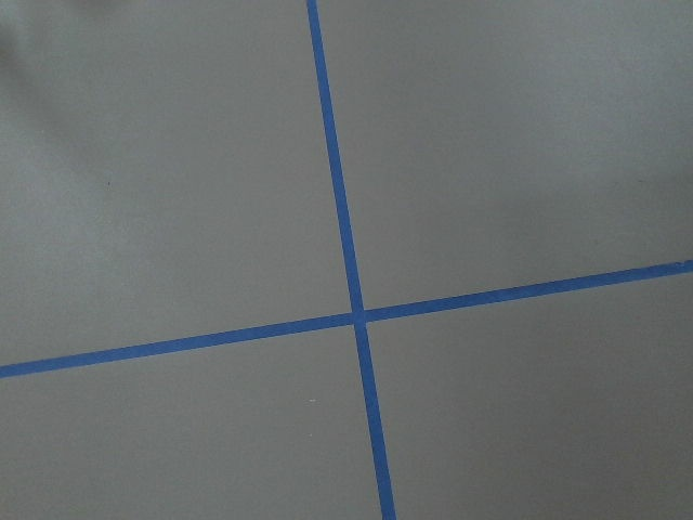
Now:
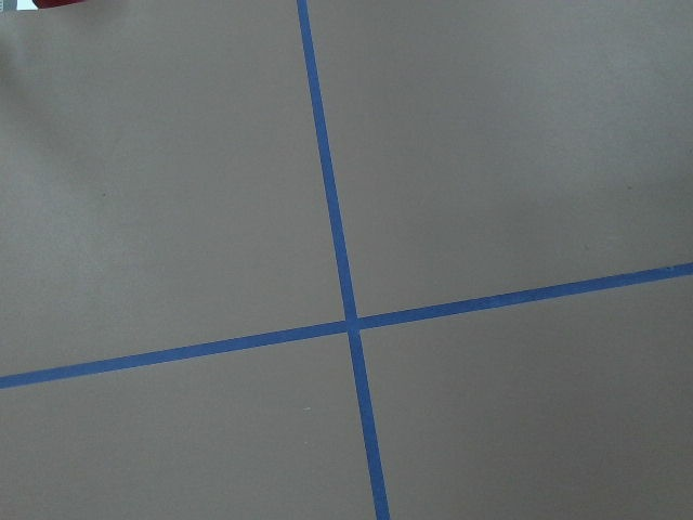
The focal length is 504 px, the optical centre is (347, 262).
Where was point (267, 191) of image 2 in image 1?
[274, 181]
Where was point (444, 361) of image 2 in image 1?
[451, 354]
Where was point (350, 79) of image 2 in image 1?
[358, 69]
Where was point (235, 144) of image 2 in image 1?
[241, 134]
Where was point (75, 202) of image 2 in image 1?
[79, 190]
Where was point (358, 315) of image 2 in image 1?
[365, 308]
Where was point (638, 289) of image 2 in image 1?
[648, 284]
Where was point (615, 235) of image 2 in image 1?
[625, 230]
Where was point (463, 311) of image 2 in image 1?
[471, 304]
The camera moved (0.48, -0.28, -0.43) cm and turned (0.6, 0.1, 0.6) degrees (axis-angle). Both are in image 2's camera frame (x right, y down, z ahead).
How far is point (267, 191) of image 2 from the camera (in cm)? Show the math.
In image 1: (274, 181)
Lens distortion: small
Corrected for the turn = (274, 181) rotated by (-0.6, -0.1, -0.6) degrees = (272, 187)
Shift in x = 272 - 267 = 5 px, too small to triangulate
Depth ≈ 46.0 cm
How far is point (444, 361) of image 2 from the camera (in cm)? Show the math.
In image 1: (451, 354)
Lens distortion: small
Corrected for the turn = (451, 354) rotated by (-0.6, -0.1, -0.6) degrees = (451, 358)
Shift in x = 451 - 444 = 7 px, too small to triangulate
Depth ≈ 40.5 cm
